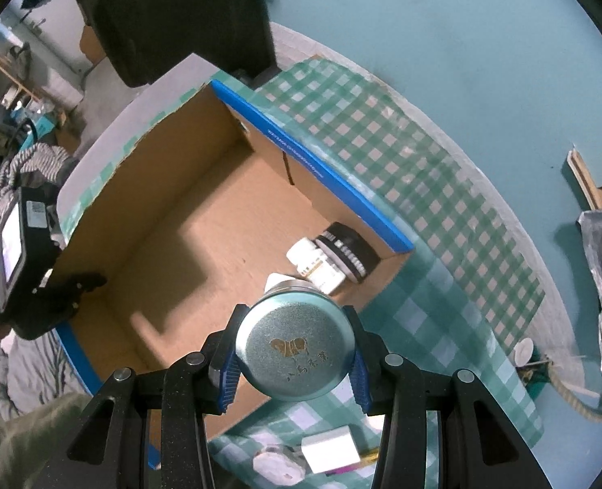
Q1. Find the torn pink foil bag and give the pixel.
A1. I don't see the torn pink foil bag anywhere in the frame.

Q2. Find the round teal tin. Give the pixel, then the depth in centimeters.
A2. <294, 346>, 8 centimetres

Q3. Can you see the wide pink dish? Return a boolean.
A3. False

